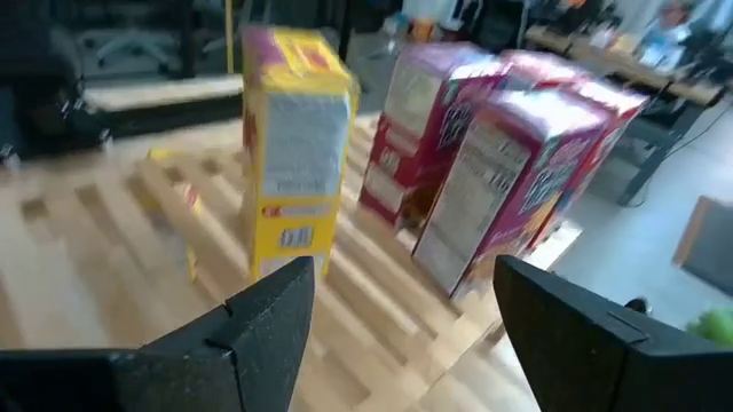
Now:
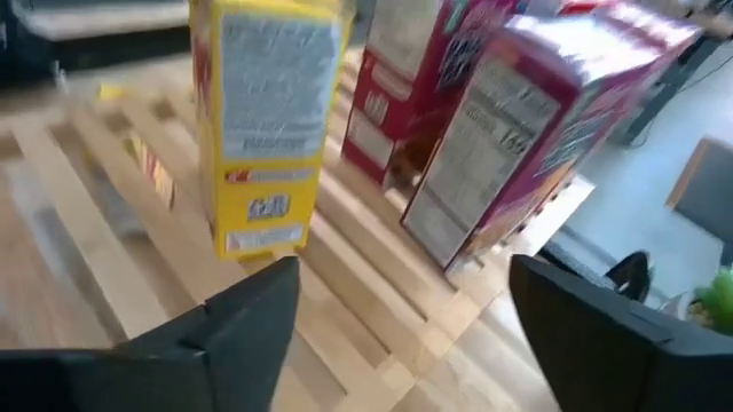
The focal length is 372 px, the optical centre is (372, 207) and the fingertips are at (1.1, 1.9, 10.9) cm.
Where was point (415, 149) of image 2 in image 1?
[421, 196]
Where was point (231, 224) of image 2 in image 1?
[265, 252]
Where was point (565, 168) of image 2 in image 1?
[547, 209]
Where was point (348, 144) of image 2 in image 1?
[365, 193]
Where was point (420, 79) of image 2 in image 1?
[425, 139]
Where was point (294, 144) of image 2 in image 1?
[317, 185]
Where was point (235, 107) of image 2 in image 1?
[273, 155]
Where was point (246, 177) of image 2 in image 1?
[279, 212]
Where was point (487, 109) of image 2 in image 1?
[478, 158]
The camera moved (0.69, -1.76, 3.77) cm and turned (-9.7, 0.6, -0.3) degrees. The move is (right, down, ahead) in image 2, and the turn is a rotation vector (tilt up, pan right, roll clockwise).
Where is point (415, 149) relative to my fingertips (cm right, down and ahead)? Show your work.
Same point in image 1: (421, 196)
Lens distortion: small
With the camera's turn undone = (421, 196) rotated by (9.7, -0.6, 0.3) degrees = (418, 132)
Parallax in y = 132 − 149 = -17 px
Pixels from centre = 132 − 207 = -75 px
Depth = (focal length × move down − pixels from centre × move ahead) ÷ parallax = (372 × (-1.76) − (-75) × 3.77) ÷ (-17) = (-654.72 − (-282.75)) ÷ (-17) = -371.97 ÷ (-17) = 21.9 cm
Right of the camera = (x − centre x) × depth ÷ focal length = (415 − 372) × 21.9 ÷ 372 = 2.5 cm
Down from the camera = (y − centre y) × depth ÷ focal length = (149 − 207) × 21.9 ÷ 372 = -3.4 cm
From the fingertips = (right, down, depth) − fingertips = (2.5, -3.4, 21.9) − (1.1, 1.9, 10.9) = (1.4, -5.3, 11.0) cm
Would the fingertips close on that exact spot? no
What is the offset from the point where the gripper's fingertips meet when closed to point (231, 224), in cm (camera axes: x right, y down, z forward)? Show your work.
Same point in image 1: (265, 252)
Lens distortion: small
With the camera's turn undone = (265, 252) rotated by (9.7, -0.6, 0.3) degrees = (261, 188)
Parallax in y = 188 − 224 = -36 px
Pixels from centre = 188 − 207 = -19 px
Depth = (focal length × move down − pixels from centre × move ahead) ÷ parallax = (372 × (-1.76) − (-19) × 3.77) ÷ (-36) = (-654.72 − (-71.63)) ÷ (-36) = -583.09 ÷ (-36) = 16.2 cm
Right of the camera = (x − centre x) × depth ÷ focal length = (231 − 372) × 16.2 ÷ 372 = -6.1 cm
Down from the camera = (y − centre y) × depth ÷ focal length = (224 − 207) × 16.2 ÷ 372 = 0.7 cm
From the fingertips = (right, down, depth) − fingertips = (-6.1, 0.7, 16.2) − (1.1, 1.9, 10.9) = (-7.2, -1.2, 5.3) cm
Would the fingertips close on that exact spot? no
